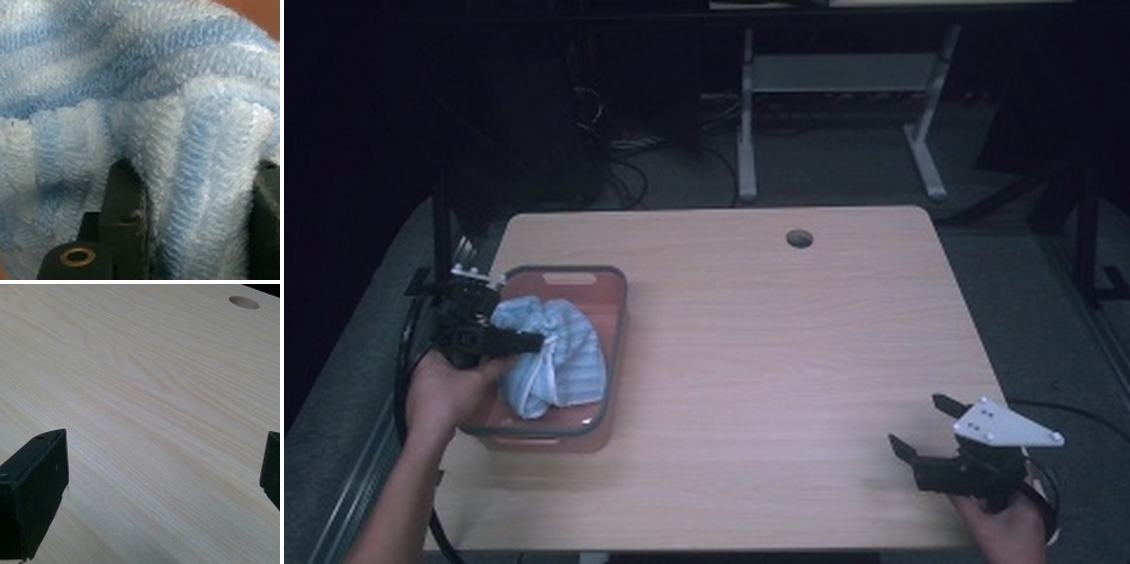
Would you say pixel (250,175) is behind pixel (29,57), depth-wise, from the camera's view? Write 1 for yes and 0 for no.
0
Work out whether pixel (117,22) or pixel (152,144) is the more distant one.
Pixel (117,22).
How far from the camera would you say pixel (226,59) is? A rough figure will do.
9 centimetres.
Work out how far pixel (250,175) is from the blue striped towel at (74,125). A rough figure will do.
4 centimetres.
